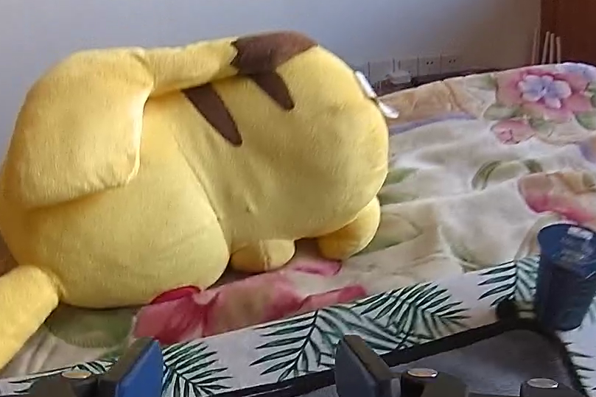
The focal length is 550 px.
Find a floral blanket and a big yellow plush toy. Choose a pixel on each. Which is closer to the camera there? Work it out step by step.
Floral blanket: pixel (506, 169), depth ≈ 66.6 cm
Big yellow plush toy: pixel (189, 169), depth ≈ 48.7 cm
Compare the depths: 48.7 < 66.6
Answer: big yellow plush toy
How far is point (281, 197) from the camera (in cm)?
51.0
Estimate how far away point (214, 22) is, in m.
1.437
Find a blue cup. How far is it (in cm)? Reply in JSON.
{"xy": [572, 275], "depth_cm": 36.3}
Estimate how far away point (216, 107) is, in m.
0.498
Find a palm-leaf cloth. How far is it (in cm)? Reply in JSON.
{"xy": [395, 316], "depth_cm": 43.3}
